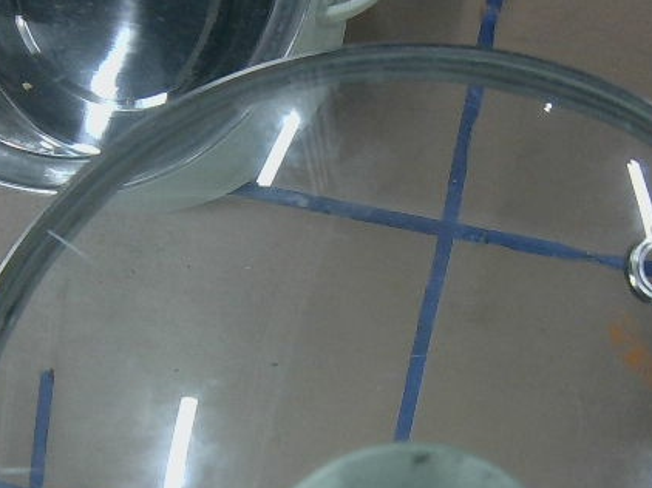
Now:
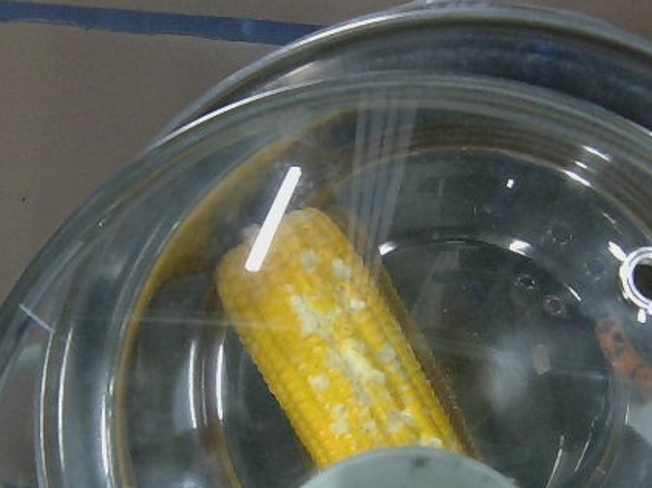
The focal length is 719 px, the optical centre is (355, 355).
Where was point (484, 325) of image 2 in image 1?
out of view
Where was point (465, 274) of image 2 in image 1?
out of view
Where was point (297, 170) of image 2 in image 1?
out of view
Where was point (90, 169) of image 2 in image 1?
out of view
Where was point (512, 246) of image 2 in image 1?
out of view
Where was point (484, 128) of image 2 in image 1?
out of view
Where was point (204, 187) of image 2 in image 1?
out of view
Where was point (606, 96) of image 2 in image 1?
out of view
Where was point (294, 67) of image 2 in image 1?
out of view
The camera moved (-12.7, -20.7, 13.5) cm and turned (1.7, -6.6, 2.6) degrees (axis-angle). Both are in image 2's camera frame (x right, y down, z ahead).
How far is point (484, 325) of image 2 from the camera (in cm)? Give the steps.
Same point in image 1: out of view, so can't triangulate
Depth ≈ 27.4 cm
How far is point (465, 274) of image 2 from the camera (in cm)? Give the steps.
Same point in image 1: out of view, so can't triangulate
Depth ≈ 26.8 cm
